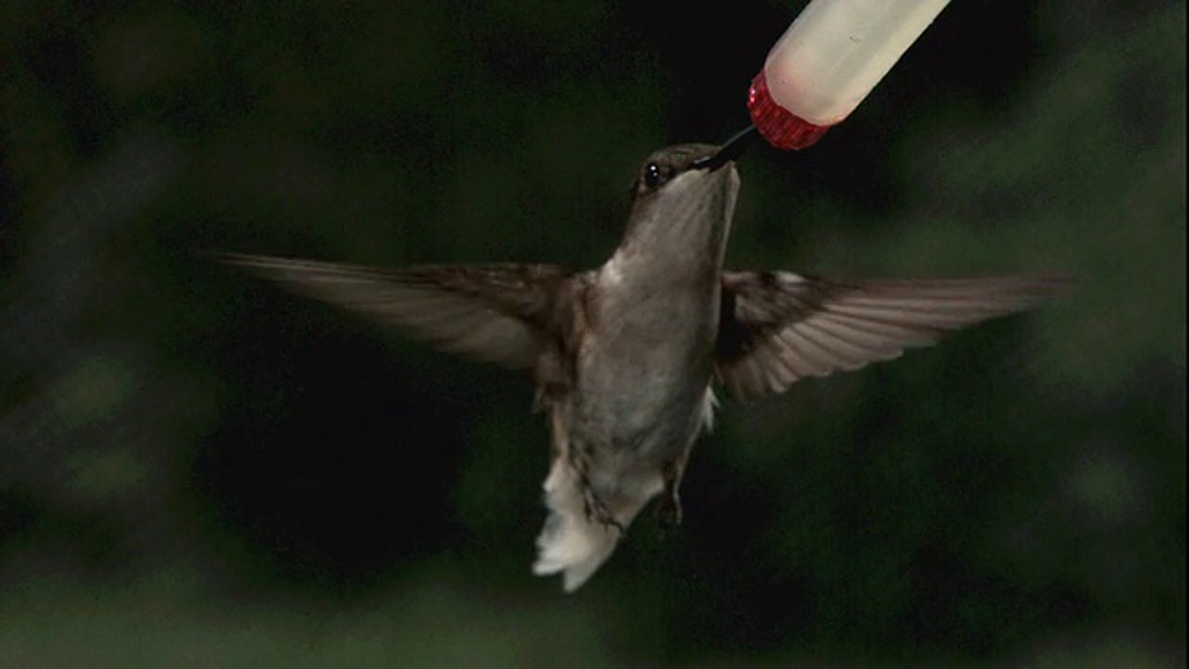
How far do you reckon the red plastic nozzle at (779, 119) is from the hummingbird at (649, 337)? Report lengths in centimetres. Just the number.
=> 6.7
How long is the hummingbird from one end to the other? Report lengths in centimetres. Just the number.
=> 11.5
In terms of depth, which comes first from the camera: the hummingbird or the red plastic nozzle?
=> red plastic nozzle
